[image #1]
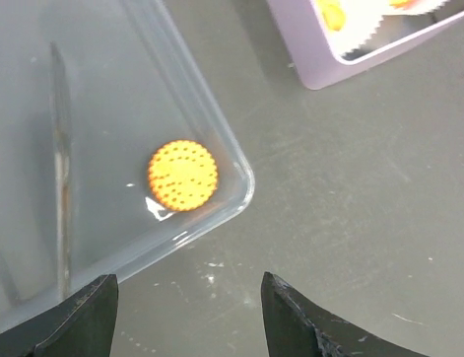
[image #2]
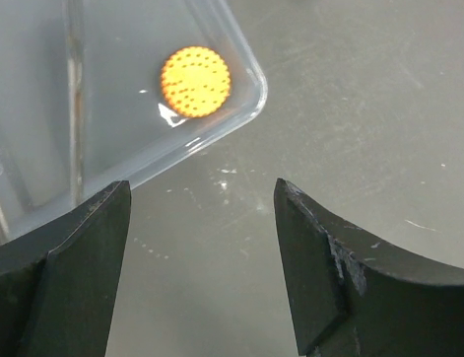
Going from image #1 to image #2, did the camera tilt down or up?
down
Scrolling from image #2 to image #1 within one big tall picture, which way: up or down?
up
